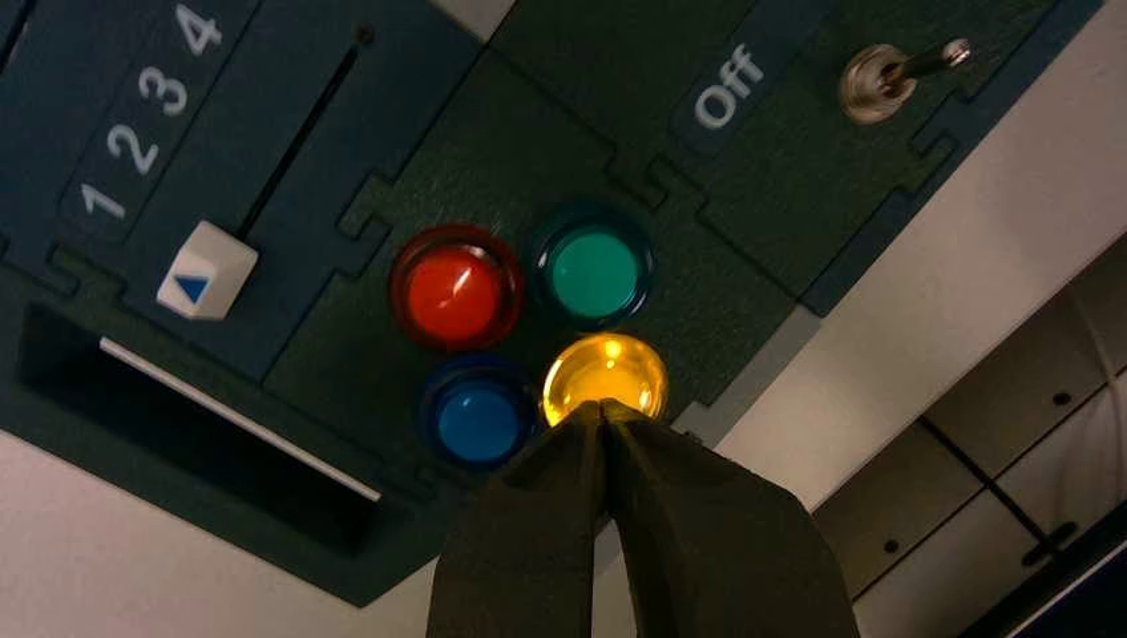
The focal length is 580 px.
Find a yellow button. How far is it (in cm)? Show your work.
Pixel: (604, 379)
Edge pixels: (544, 383), (666, 372)
Apparent size = sqrt((666 - 544)**2 + (383 - 372)**2) = 122 px
Real size ~ 3.3 cm
Distance = focal length * real size / apparent size = 580 * 3.3 / 122 = 15.7 cm
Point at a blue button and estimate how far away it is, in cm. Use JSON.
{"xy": [476, 419], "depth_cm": 14.3}
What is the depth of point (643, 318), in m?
0.152
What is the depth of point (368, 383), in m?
0.152
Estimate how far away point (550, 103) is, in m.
0.135
